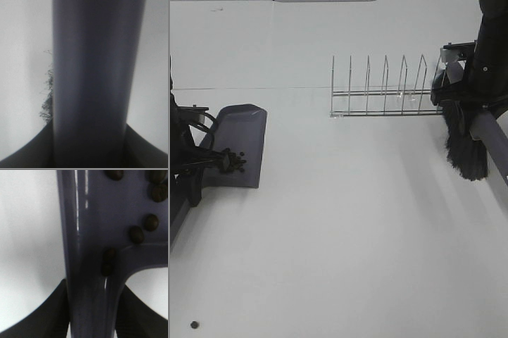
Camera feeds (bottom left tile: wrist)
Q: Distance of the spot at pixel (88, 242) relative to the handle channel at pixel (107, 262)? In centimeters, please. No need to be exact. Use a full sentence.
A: The real-world distance between the handle channel at pixel (107, 262) and the spot at pixel (88, 242) is approximately 2 centimeters.
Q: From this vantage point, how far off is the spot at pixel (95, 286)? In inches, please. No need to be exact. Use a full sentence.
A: The depth of the spot at pixel (95, 286) is 5 inches.
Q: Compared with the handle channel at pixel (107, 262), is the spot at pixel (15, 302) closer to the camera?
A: no
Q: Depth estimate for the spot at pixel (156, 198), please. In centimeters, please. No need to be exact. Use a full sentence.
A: The spot at pixel (156, 198) sits 11 centimeters from the camera.
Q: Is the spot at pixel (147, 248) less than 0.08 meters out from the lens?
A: no
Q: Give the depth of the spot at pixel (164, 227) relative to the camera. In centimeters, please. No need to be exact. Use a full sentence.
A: In camera coordinates, the spot at pixel (164, 227) has a depth of 12 centimeters.
